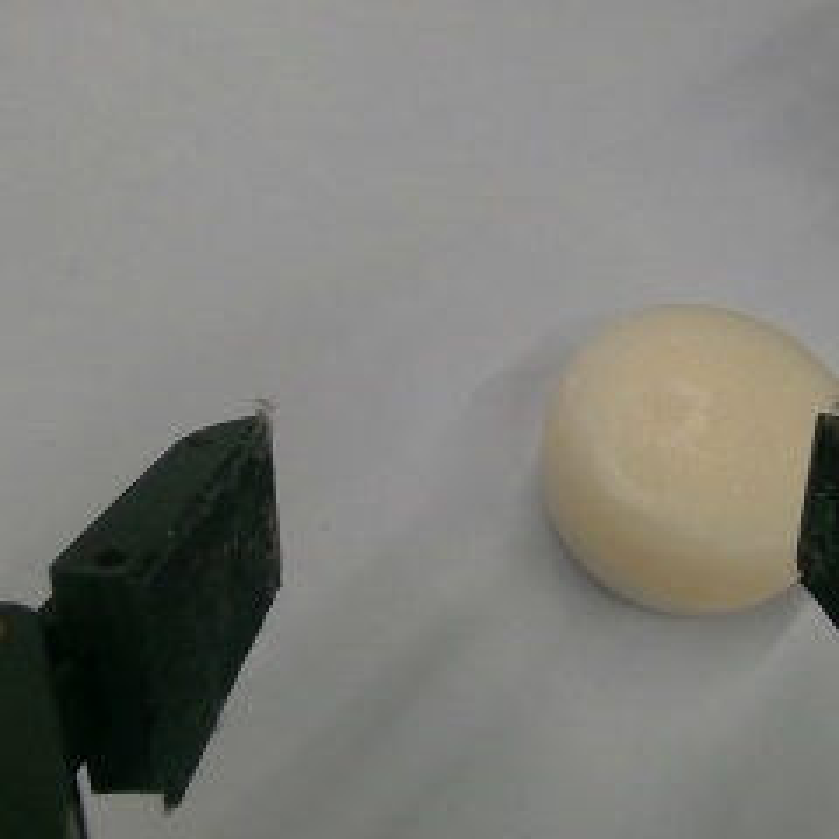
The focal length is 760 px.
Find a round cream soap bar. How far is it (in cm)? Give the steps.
Location: (693, 393)
Edges: (639, 600), (729, 313)
Size in the image = sqrt((729 - 639)**2 + (600 - 313)**2) = 301 px
Physical size ~ 6.6 cm
Depth = focal length * physical size / size in the image = 760 * 6.6 / 301 = 16.7 cm
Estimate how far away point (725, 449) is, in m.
0.15
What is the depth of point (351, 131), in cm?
25.4
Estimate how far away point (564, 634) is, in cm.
16.4
